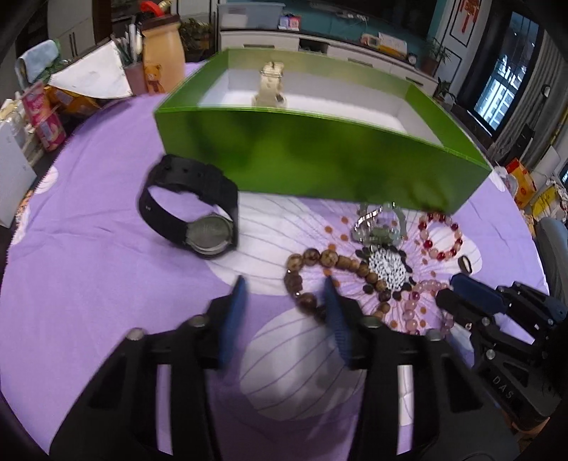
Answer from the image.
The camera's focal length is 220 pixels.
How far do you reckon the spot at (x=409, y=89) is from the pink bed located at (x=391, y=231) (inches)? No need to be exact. Not in the image.
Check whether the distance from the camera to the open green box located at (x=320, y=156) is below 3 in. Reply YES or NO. NO.
